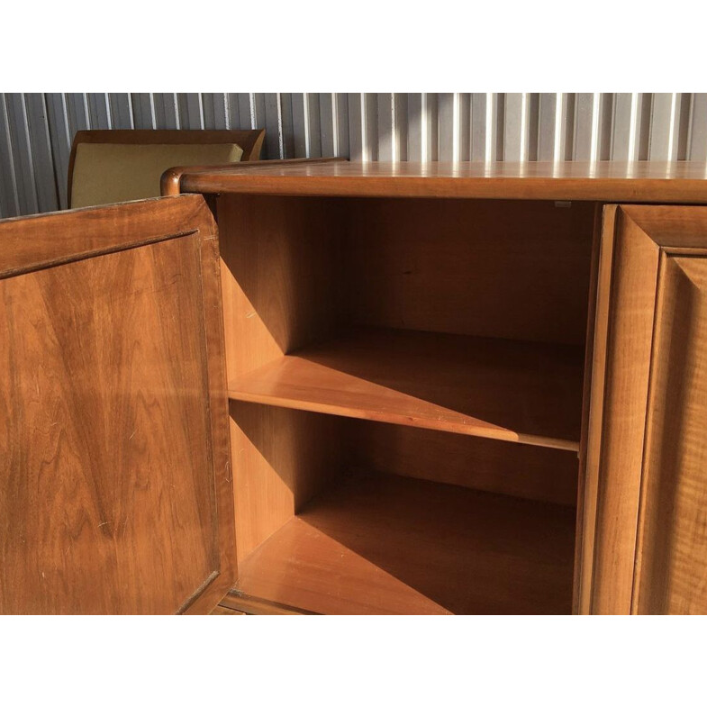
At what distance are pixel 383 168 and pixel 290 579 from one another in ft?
2.11

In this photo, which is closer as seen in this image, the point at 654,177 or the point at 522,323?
the point at 654,177

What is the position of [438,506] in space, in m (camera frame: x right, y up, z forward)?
(0.16, -0.28, 1.37)

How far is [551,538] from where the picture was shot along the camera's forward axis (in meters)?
1.26

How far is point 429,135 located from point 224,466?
696mm

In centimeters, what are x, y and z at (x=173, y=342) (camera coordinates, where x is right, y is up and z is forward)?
(-22, 1, 89)

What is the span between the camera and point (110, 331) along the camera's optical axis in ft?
2.57

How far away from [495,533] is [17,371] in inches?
34.4

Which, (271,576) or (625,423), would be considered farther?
(271,576)

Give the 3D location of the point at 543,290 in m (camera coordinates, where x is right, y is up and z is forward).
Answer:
(0.33, 0.11, 1.26)

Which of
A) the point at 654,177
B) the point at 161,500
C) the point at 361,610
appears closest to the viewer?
the point at 654,177

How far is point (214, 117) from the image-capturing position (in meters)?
1.54

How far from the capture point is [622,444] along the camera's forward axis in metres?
0.77

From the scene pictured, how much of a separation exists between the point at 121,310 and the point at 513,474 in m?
0.85

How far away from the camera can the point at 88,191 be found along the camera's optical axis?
1.58 metres

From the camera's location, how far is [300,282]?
49.1 inches

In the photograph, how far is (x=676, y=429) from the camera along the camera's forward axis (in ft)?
2.46

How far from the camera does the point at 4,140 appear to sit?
1835mm

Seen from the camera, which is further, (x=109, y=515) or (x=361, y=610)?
(x=361, y=610)

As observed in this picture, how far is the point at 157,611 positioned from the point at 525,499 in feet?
2.43

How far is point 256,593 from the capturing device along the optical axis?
1108 millimetres

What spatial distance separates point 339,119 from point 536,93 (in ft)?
1.22

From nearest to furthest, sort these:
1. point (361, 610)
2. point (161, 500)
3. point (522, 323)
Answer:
point (161, 500) → point (361, 610) → point (522, 323)
